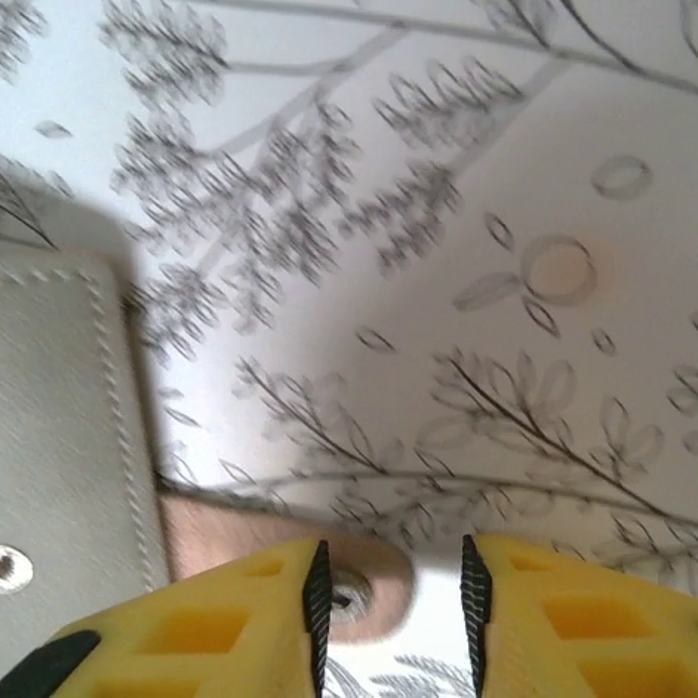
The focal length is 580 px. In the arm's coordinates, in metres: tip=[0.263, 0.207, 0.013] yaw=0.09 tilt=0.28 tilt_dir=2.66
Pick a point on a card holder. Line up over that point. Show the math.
Card holder: pixel (34, 504)
Spot straight below the gripper: (401, 548)
Error right in the image ≈ -0.061 m
Error up in the image ≈ 0.007 m
Image right, in the arm's axes = (cos(yaw), sin(yaw)) = (cos(0.09), sin(0.09)) = (0.996, 0.090)
Image up, in the arm's axes = (-sin(yaw), cos(yaw)) = (-0.090, 0.996)
Move = error right * image right + error up * image up = -0.061 * (0.996, 0.090) + 0.007 * (-0.090, 0.996) = (-0.061, 0.001) m
Target = tip + move = (0.263, 0.207) + (-0.061, 0.001) = (0.202, 0.208) m
Length of the move = sqrt((-0.061)^2 + 0.001^2) = 0.061 m
Lined up to begin with (within 0.02 m)? 0.061 >= 0.02, so no
